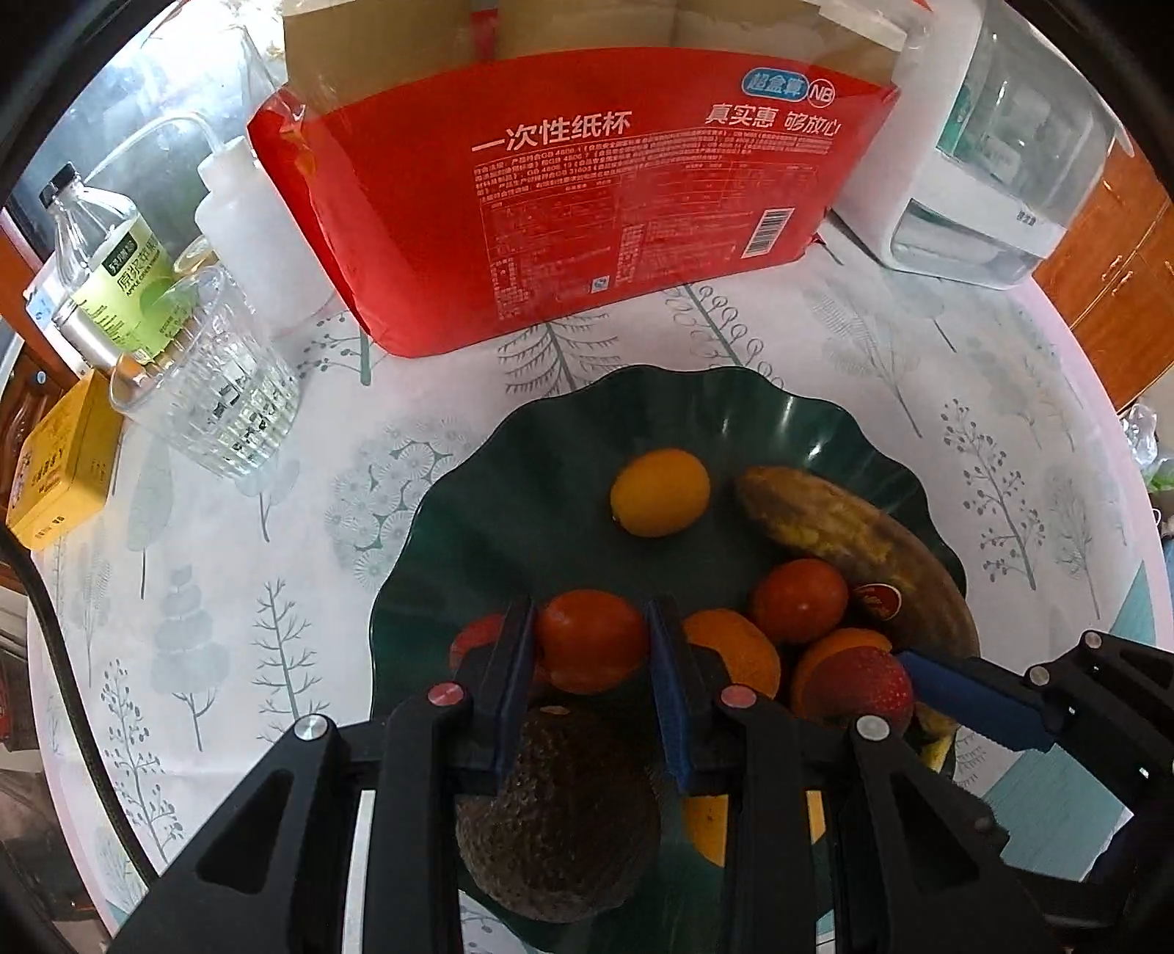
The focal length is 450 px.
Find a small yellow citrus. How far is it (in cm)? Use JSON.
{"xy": [659, 492], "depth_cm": 15.5}
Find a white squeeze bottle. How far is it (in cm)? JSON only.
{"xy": [257, 228], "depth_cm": 16.0}
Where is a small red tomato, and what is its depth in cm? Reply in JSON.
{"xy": [591, 641], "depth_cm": 10.7}
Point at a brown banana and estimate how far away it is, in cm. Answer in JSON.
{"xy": [844, 536], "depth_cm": 14.3}
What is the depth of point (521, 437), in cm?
17.0
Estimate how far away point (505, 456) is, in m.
0.169
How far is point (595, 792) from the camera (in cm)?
9.8
